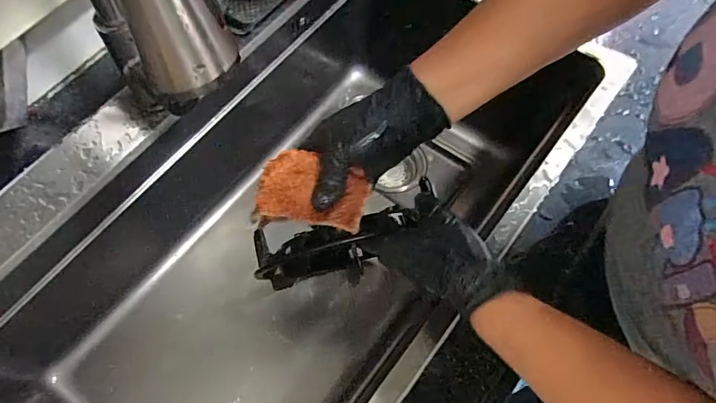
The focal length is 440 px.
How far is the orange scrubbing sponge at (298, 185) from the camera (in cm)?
41.4
